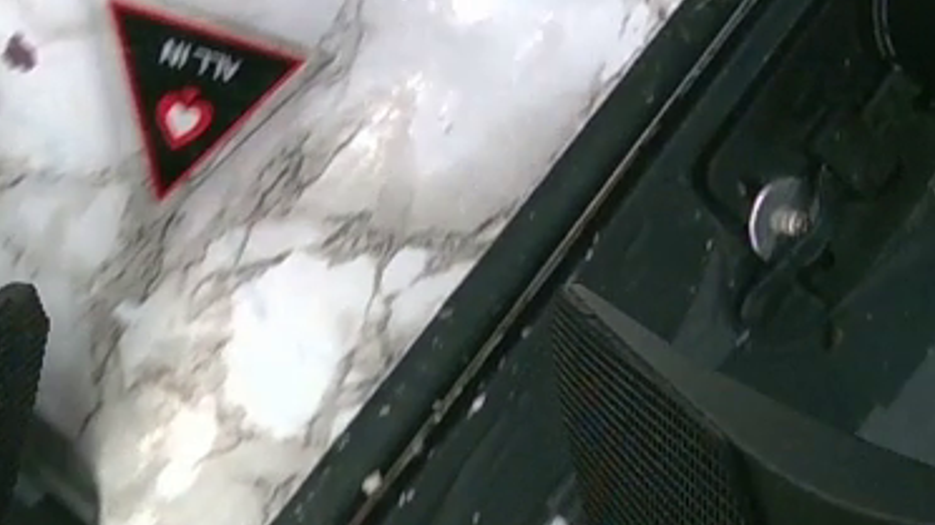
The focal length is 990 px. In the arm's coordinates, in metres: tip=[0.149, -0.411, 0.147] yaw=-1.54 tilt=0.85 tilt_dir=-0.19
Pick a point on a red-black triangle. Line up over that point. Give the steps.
Red-black triangle: at (199, 81)
Where the gripper would land: (202, 226)
Gap right in the image: about -0.001 m
Gap up in the image: about 0.040 m
Image right, in the arm's axes = (cos(yaw), sin(yaw)) = (cos(-1.54), sin(-1.54)) = (0.031, -1.000)
Image up, in the arm's axes = (-sin(yaw), cos(yaw)) = (1.000, 0.031)
Move = gap right * image right + gap up * image up = -0.001 * (0.031, -1.000) + 0.040 * (1.000, 0.031) = (0.040, 0.002) m
Target = tip + move = (0.149, -0.411) + (0.040, 0.002) = (0.189, -0.409) m
Length of the move = sqrt(0.040^2 + 0.002^2) = 0.040 m
Already lined up (within 0.02 m)? 0.040 >= 0.02, so no
